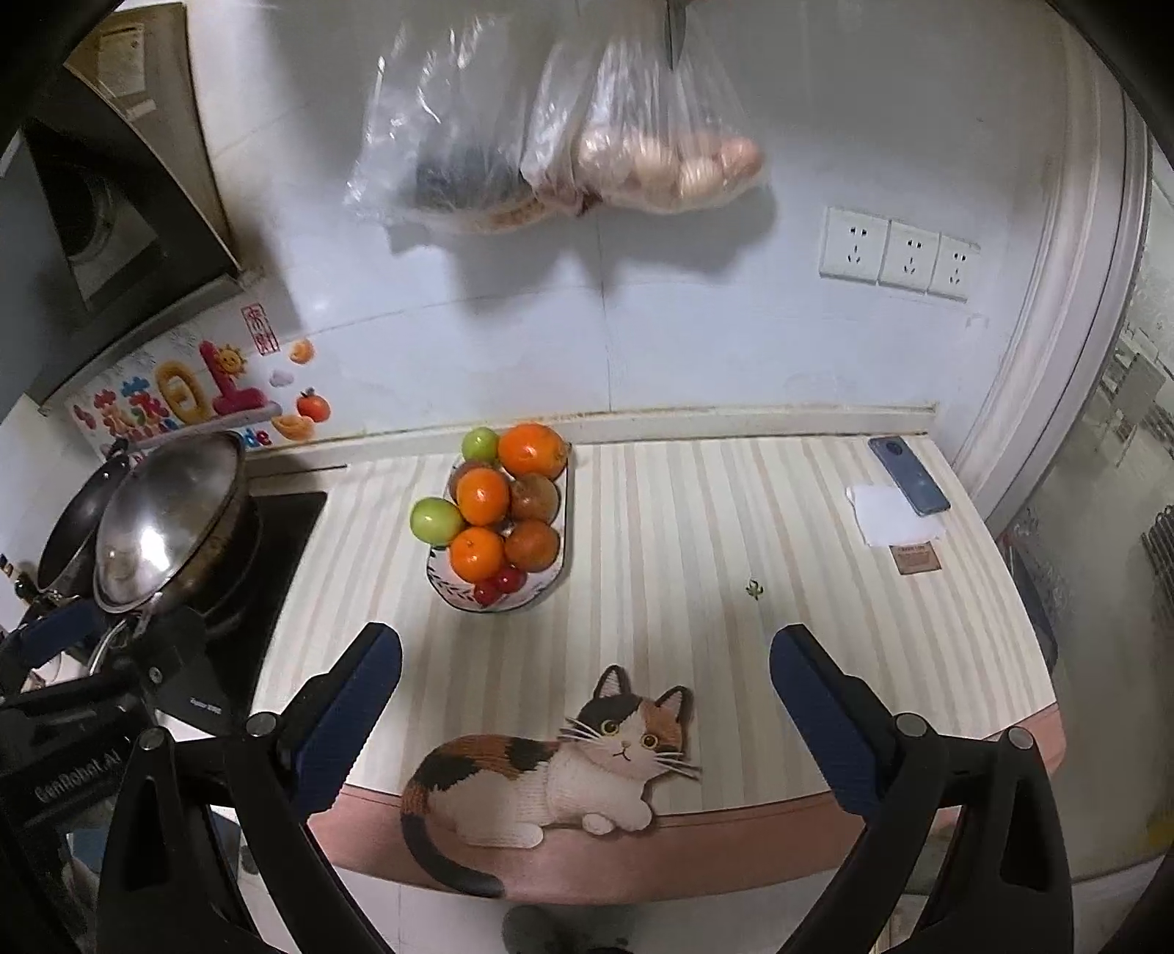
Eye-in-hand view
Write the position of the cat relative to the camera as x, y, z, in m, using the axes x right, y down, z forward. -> [-0.076, 0.264, 0.345]
